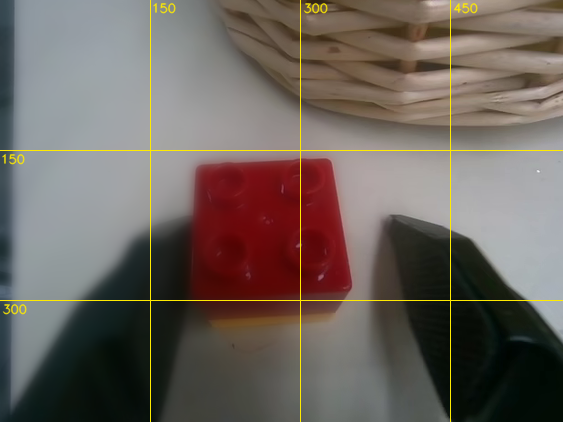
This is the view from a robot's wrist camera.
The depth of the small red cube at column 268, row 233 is 78 millimeters.
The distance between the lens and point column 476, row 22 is 78 millimeters.
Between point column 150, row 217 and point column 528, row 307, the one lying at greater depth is point column 150, row 217.
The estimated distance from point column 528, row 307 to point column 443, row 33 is 61 millimeters.
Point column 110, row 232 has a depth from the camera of 105 millimeters.
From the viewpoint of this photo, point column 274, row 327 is 94 millimeters away.
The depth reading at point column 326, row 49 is 91 millimeters.
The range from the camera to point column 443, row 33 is 82 millimeters.
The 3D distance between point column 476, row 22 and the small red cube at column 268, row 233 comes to 64 millimeters.
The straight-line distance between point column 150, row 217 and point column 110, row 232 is 12 millimeters.
